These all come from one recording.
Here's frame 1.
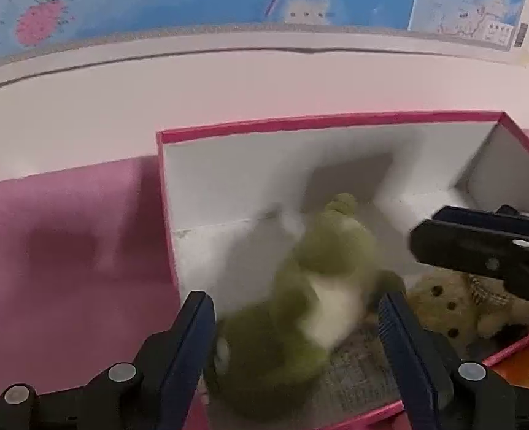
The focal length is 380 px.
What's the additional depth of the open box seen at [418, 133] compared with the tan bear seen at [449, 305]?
0.066 meters

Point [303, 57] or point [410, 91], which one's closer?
point [303, 57]

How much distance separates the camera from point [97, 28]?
0.212 meters

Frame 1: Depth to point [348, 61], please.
0.275 meters

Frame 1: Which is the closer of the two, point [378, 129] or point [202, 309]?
point [202, 309]

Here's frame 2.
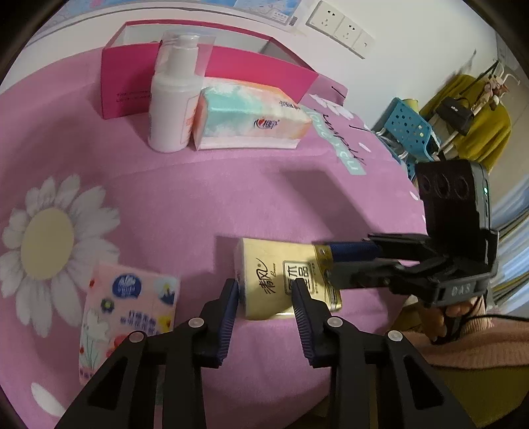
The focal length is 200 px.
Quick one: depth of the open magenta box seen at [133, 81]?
0.137 meters

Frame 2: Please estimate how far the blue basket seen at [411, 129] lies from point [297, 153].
0.735 meters

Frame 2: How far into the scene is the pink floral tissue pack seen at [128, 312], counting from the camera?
0.074 meters

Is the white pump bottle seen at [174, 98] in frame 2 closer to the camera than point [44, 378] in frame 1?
yes

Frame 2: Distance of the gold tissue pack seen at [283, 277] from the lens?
0.123 meters

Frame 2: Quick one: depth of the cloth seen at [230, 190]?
0.173 meters

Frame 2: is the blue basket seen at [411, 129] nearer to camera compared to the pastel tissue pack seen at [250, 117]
no

